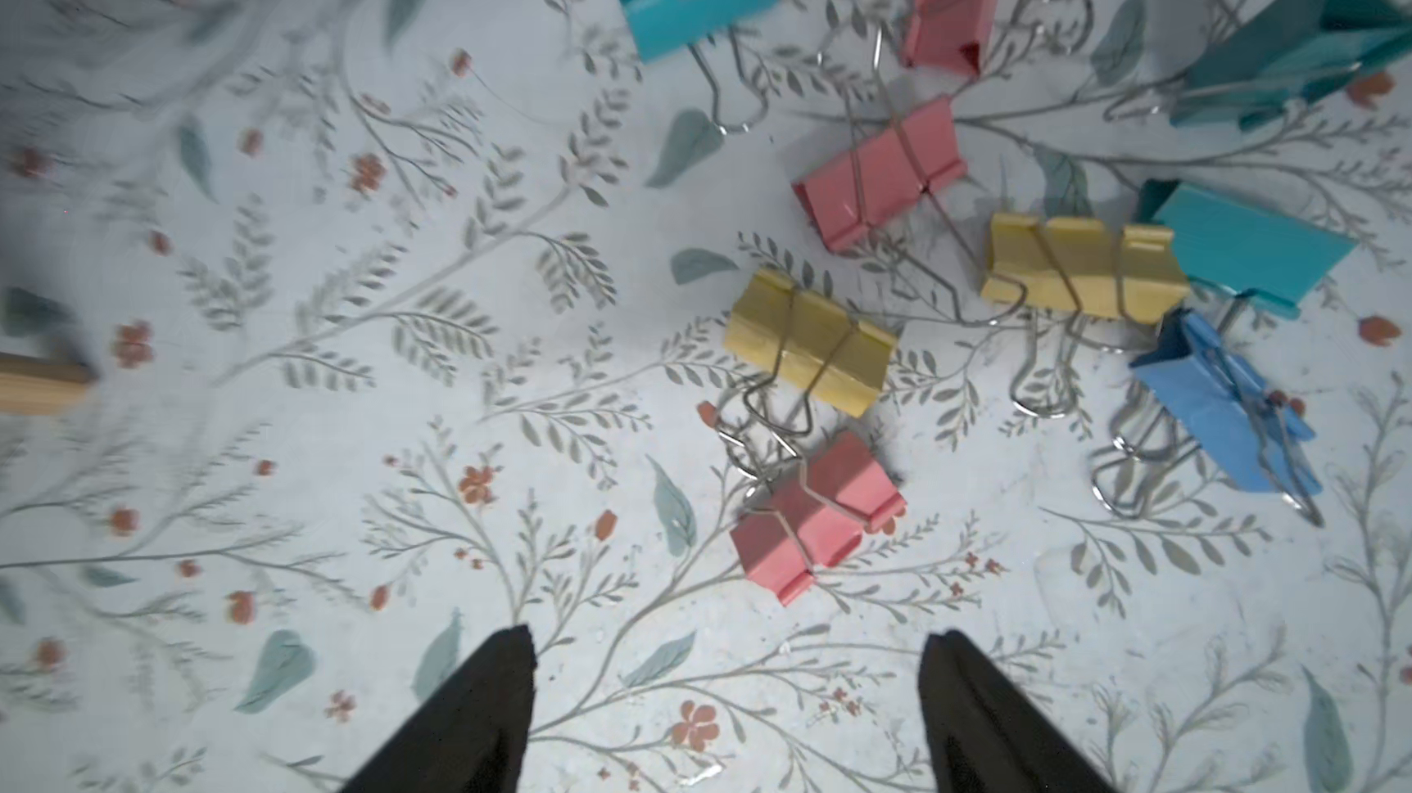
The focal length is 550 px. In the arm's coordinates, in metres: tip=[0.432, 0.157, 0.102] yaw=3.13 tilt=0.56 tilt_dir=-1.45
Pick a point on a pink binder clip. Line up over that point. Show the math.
Pink binder clip: pixel (836, 500)
Where the gripper would land: (756, 545)
Gap right in the picture ≈ 0.025 m
Gap up in the picture ≈ 0.013 m
Picture right, in the arm's axes = (cos(yaw), sin(yaw)) = (cos(3.13), sin(3.13)) = (-1.000, 0.012)
Picture up, in the arm's axes = (-sin(yaw), cos(yaw)) = (-0.012, -1.000)
Move = gap right × picture right + gap up × picture up = 0.025 × (-1.000, 0.012) + 0.013 × (-0.012, -1.000) = (-0.025, -0.013) m
Target = tip + move = (0.432, 0.157) + (-0.025, -0.013) = (0.407, 0.144) m
Distance to move = √((-0.025)² + (-0.013)²) = 0.028 m
Lined up before the move (within 0.02 m)? 0.028 ≥ 0.02, so no
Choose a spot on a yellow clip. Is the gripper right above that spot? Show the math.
Yellow clip: pixel (853, 377)
Where the gripper would land: (756, 545)
Gap right in the picture ≈ 0.029 m
Gap up in the picture ≈ 0.048 m
Picture right, in the arm's axes = (cos(yaw), sin(yaw)) = (cos(3.13), sin(3.13)) = (-1.000, 0.012)
Picture up, in the arm's axes = (-sin(yaw), cos(yaw)) = (-0.012, -1.000)
Move = gap right × picture right + gap up × picture up = 0.029 × (-1.000, 0.012) + 0.048 × (-0.012, -1.000) = (-0.030, -0.048) m
Target = tip + move = (0.432, 0.157) + (-0.030, -0.048) = (0.402, 0.109) m
Distance to move = √((-0.030)² + (-0.048)²) = 0.057 m
Lined up (within 0.02 m)? 0.057 ≥ 0.02, so no
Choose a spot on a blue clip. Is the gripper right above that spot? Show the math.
Blue clip: pixel (1202, 380)
Where the gripper would land: (756, 545)
Gap right in the picture ≈ 0.126 m
Gap up in the picture ≈ 0.048 m
Picture right, in the arm's axes = (cos(yaw), sin(yaw)) = (cos(3.13), sin(3.13)) = (-1.000, 0.012)
Picture up, in the arm's axes = (-sin(yaw), cos(yaw)) = (-0.012, -1.000)
Move = gap right × picture right + gap up × picture up = 0.126 × (-1.000, 0.012) + 0.048 × (-0.012, -1.000) = (-0.127, -0.046) m
Target = tip + move = (0.432, 0.157) + (-0.127, -0.046) = (0.305, 0.111) m
Distance to move = √((-0.127)² + (-0.046)²) = 0.135 m
Lined up (within 0.02 m)? 0.135 ≥ 0.02, so no
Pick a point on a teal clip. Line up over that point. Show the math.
Teal clip: pixel (1241, 247)
Where the gripper would land: (756, 545)
Gap right in the picture ≈ 0.146 m
Gap up in the picture ≈ 0.086 m
Picture right, in the arm's axes = (cos(yaw), sin(yaw)) = (cos(3.13), sin(3.13)) = (-1.000, 0.012)
Picture up, in the arm's axes = (-sin(yaw), cos(yaw)) = (-0.012, -1.000)
Move = gap right × picture right + gap up × picture up = 0.146 × (-1.000, 0.012) + 0.086 × (-0.012, -1.000) = (-0.147, -0.084) m
Target = tip + move = (0.432, 0.157) + (-0.147, -0.084) = (0.285, 0.073) m
Distance to move = √((-0.147)² + (-0.084)²) = 0.169 m
Lined up before the move (within 0.02 m)? 0.169 ≥ 0.02, so no
